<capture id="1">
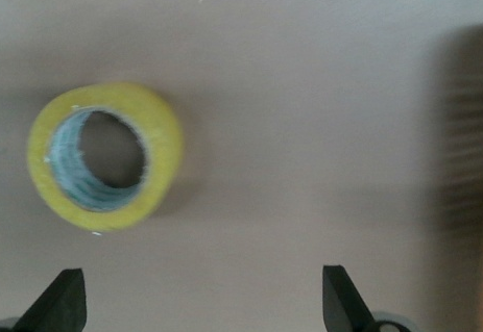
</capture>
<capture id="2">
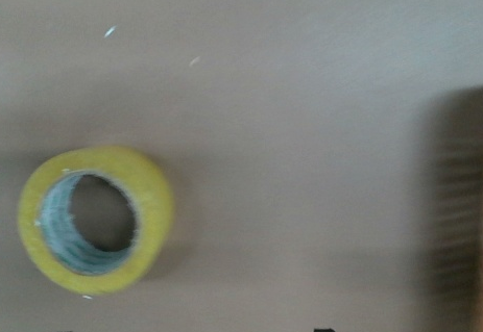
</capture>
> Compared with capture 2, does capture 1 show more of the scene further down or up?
down
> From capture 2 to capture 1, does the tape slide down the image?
no
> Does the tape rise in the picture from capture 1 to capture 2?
no
